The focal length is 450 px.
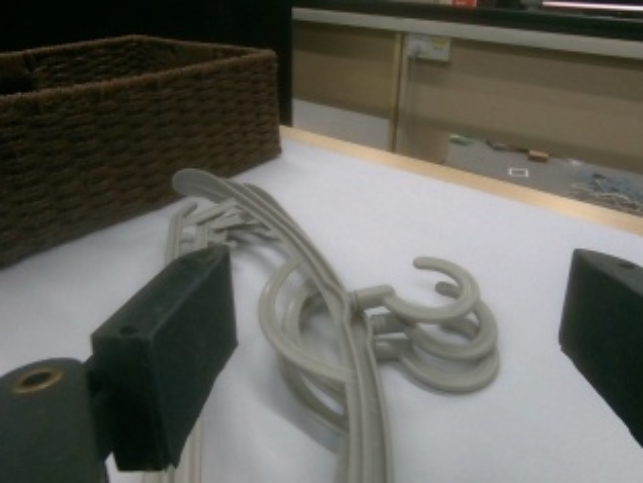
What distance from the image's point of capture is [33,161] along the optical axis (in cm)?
34.9

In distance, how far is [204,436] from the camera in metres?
0.228

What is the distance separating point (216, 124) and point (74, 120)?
0.458 feet

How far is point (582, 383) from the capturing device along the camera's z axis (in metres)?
0.249

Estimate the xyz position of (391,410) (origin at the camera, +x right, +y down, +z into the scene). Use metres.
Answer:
(0.038, 0.091, 0.239)

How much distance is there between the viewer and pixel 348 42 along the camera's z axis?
177.1 cm

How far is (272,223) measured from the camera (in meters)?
0.355

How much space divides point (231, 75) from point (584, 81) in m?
1.312

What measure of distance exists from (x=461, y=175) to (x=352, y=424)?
0.417 metres

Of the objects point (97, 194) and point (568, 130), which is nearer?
point (97, 194)

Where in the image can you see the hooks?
(440,327)

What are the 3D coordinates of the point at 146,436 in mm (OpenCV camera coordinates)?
(-27, 30, 70)

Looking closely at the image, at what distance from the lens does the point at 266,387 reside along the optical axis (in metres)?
0.254

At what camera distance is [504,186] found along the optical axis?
52.7 cm

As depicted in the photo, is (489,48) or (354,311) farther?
(489,48)

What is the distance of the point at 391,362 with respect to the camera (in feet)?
0.877

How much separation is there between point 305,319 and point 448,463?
0.125 meters

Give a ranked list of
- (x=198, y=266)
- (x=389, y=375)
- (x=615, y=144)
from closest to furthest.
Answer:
(x=198, y=266) < (x=389, y=375) < (x=615, y=144)
